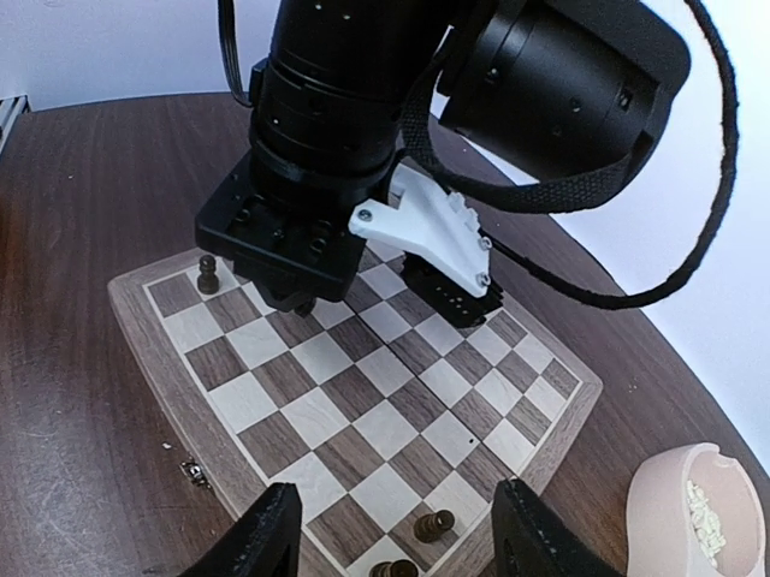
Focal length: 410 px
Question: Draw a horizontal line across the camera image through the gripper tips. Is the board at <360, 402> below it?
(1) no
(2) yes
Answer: (1)

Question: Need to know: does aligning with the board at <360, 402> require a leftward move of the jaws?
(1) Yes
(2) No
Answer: (1)

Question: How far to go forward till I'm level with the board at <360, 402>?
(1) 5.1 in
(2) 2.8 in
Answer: (1)

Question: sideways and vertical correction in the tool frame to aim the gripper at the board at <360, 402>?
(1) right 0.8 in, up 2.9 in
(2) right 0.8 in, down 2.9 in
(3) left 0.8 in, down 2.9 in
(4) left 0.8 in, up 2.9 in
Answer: (3)

